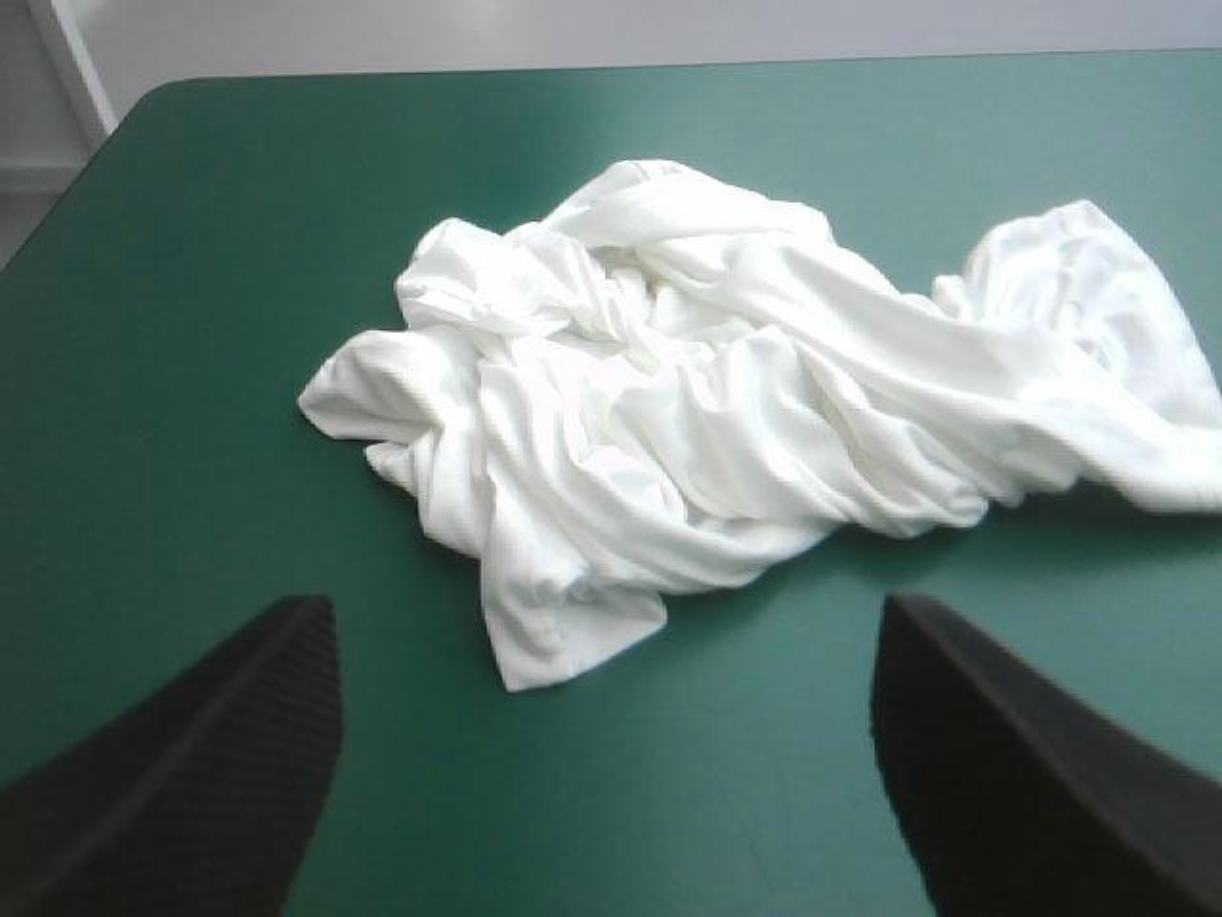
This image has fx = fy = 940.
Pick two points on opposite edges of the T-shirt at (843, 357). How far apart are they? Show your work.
True size: about 35.5 cm
Edge pixels: (380, 477), (1162, 275)
Size in pixels = sqrt((1162 - 380)^2 + (477 - 275)^2) = 808 px
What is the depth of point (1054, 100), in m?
0.599
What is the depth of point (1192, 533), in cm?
34.6
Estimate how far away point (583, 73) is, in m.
0.650
